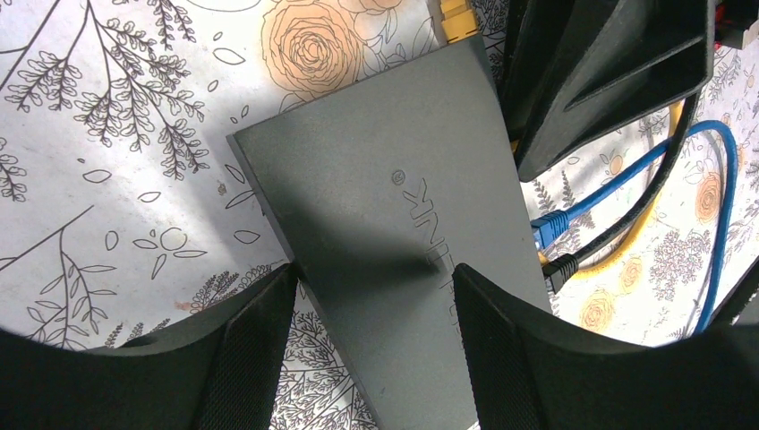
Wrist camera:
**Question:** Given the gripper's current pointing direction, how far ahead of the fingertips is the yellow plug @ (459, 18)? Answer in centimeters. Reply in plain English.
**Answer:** The forward offset of the yellow plug @ (459, 18) from the gripper's fingertips along the tool axis is 8.0 cm.

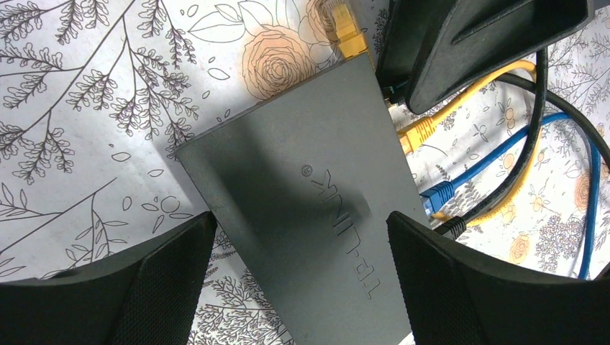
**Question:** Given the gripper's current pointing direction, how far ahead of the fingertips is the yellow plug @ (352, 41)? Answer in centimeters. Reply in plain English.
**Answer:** The forward offset of the yellow plug @ (352, 41) from the gripper's fingertips along the tool axis is 7.2 cm.

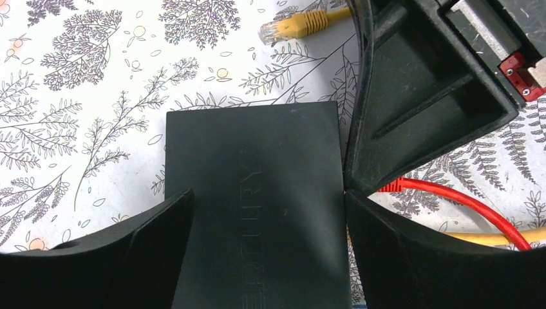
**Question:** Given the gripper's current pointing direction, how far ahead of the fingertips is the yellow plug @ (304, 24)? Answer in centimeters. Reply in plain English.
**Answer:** The forward offset of the yellow plug @ (304, 24) from the gripper's fingertips along the tool axis is 10.1 cm.

